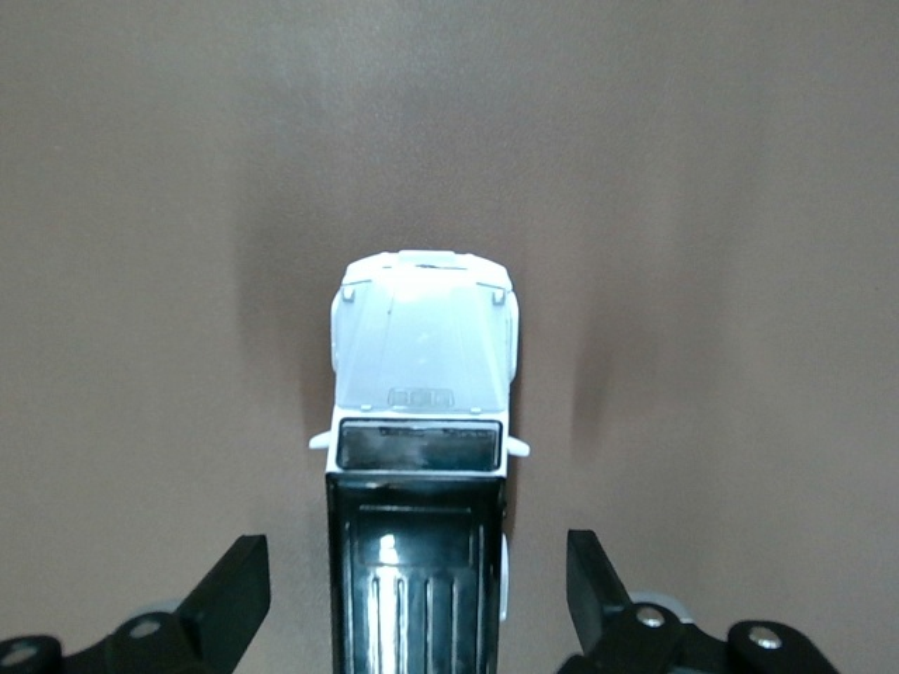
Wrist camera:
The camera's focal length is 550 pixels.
<question>tool tip to the boxy white jeep toy seen at [422, 464], distance please
Answer in metres.</question>
<answer>0.047</answer>
